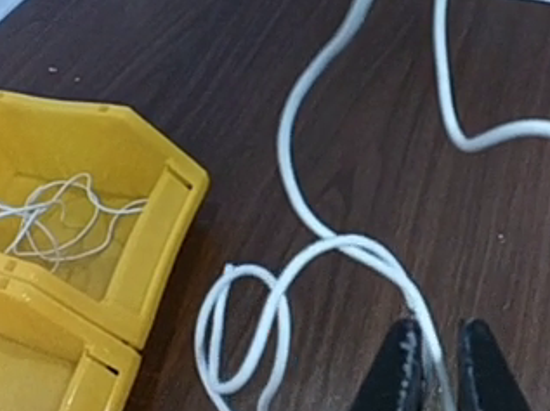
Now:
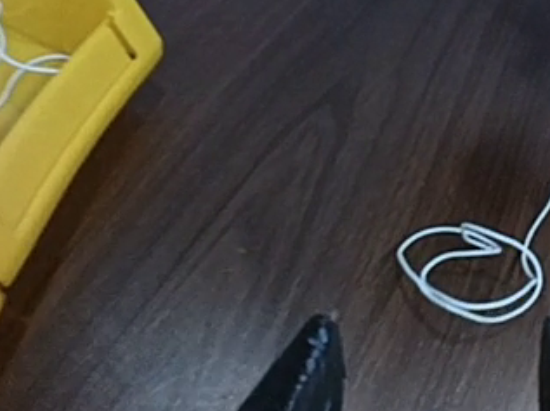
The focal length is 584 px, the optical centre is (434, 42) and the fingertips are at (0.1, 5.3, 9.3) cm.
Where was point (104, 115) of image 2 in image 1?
[180, 229]
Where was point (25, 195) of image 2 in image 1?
[140, 290]
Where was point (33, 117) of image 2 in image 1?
[133, 244]
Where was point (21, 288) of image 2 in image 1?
[150, 354]
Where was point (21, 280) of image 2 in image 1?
[149, 346]
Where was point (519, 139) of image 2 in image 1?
[482, 175]
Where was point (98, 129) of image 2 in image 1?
[178, 239]
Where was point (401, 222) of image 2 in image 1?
[402, 253]
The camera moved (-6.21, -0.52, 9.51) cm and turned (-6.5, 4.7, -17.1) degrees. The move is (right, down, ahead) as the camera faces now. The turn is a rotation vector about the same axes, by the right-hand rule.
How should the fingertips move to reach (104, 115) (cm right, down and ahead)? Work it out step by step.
Match in image 1: (180, 229)
Lens distortion: too large to triangulate
Depth ≈ 19.5 cm
Right of the camera ≈ -12.4 cm
Down from the camera ≈ 2.7 cm
Offset = (right, down, depth) - fingertips = (-12.4, 2.7, 19.5) - (0.1, 5.3, 9.3) = (-12.5, -2.6, 10.2) cm
Would the fingertips close on that exact spot? no
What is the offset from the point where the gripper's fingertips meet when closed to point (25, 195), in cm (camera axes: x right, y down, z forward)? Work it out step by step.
Match in image 1: (140, 290)
Lens distortion: too large to triangulate
Depth ≈ 15.7 cm
Right of the camera ≈ -13.6 cm
Down from the camera ≈ 5.1 cm
Offset = (right, down, depth) - fingertips = (-13.6, 5.1, 15.7) - (0.1, 5.3, 9.3) = (-13.7, -0.2, 6.4) cm
Would the fingertips close on that exact spot? no
